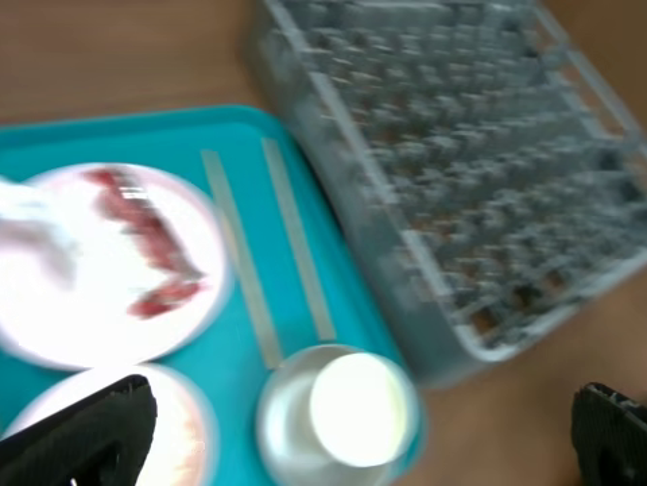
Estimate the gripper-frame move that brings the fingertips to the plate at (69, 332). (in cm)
left: 22.9 cm / down: 13.8 cm / forward: 20.1 cm
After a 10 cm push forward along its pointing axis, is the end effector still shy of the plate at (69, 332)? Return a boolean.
true
